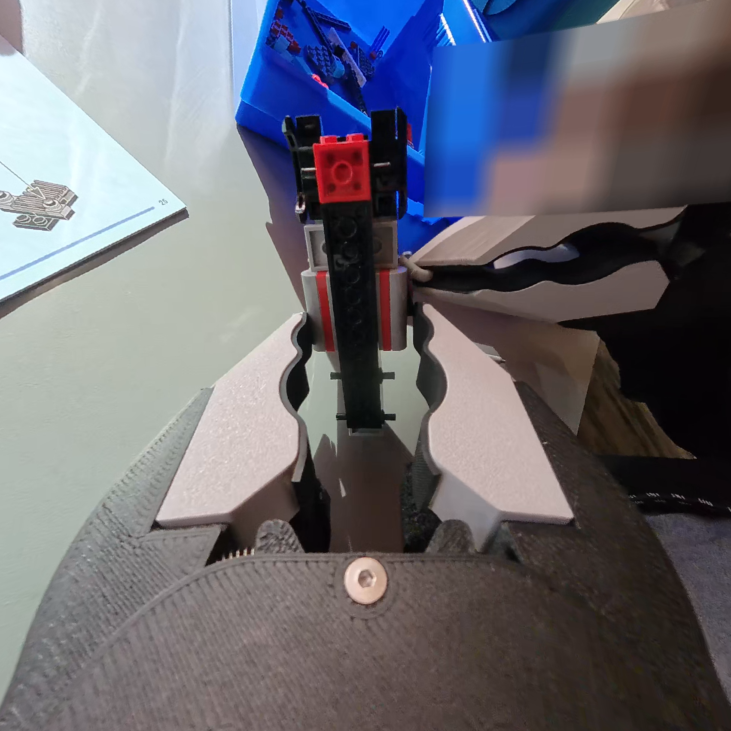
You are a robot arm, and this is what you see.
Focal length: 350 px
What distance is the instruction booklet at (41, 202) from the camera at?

12.4cm

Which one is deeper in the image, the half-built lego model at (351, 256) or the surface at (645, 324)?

the surface at (645, 324)

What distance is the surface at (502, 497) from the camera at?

6.7cm

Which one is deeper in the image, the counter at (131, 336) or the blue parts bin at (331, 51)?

the blue parts bin

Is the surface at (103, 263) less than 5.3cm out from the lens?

no

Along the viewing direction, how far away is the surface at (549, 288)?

13.3cm

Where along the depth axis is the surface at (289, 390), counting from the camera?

9.6cm

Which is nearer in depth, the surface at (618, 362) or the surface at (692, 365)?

the surface at (692, 365)

